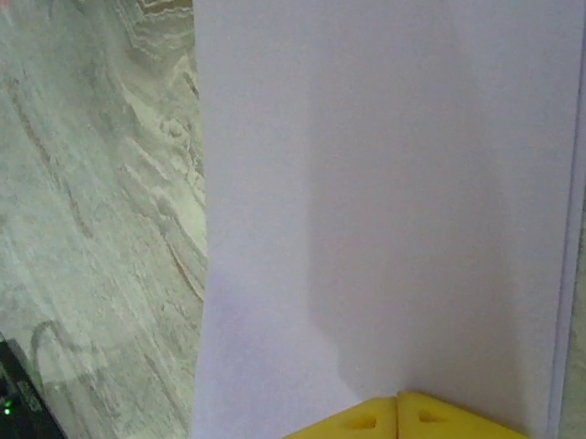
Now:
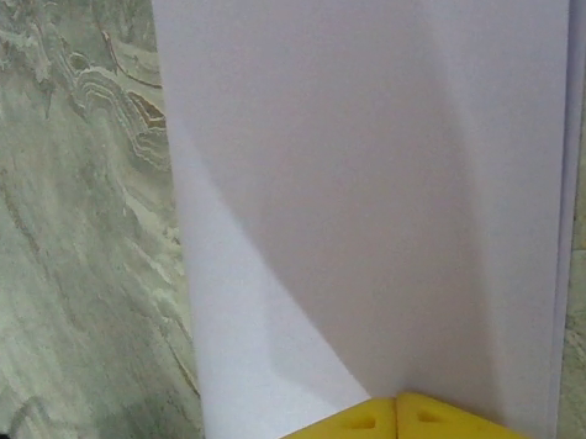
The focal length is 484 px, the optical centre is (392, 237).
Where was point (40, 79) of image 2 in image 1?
out of view
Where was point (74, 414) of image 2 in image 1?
[87, 321]
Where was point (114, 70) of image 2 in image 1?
out of view
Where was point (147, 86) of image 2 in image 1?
out of view
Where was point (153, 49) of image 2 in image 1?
out of view
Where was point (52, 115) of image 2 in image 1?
[55, 14]
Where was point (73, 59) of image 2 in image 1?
out of view
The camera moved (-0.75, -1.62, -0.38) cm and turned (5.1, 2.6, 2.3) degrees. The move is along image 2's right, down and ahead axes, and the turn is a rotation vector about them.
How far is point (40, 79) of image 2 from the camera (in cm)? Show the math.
Match in image 1: out of view, so can't triangulate
Estimated depth ≈ 19.4 cm
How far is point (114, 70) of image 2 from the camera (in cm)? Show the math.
Match in image 1: out of view, so can't triangulate
Estimated depth ≈ 15.3 cm
